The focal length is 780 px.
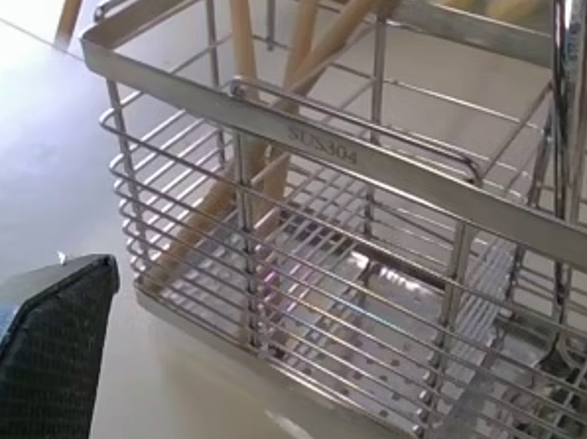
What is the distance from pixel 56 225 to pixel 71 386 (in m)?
0.326

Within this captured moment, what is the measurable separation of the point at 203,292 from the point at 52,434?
267 millimetres

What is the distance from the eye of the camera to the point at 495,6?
0.507 metres

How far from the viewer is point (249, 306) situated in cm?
31.1

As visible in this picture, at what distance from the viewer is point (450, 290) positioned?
0.745 ft

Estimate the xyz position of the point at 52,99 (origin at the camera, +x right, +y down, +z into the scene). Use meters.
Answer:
(-0.153, -0.076, 0.487)

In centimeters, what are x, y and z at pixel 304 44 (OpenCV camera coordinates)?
(0.4, -6.5, 29.1)

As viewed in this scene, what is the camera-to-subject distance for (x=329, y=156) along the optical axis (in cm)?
20.6

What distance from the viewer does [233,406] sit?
31.3 cm

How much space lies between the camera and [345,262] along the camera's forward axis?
353mm

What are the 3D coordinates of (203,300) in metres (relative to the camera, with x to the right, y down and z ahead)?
(-0.040, 0.036, 0.343)

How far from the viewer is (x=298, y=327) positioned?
0.332 metres

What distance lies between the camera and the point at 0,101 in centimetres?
48.5

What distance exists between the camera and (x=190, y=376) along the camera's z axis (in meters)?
0.324

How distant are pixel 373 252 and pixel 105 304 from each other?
26.0 centimetres
